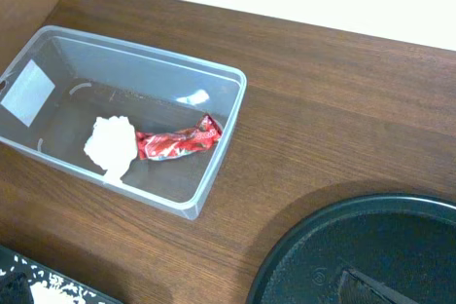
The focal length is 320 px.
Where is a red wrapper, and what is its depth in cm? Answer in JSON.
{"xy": [168, 145], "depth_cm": 43.2}
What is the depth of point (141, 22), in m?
0.575
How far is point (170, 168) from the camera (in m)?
0.447
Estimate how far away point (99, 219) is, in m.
0.434
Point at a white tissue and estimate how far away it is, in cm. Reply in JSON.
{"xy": [110, 149], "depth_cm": 44.4}
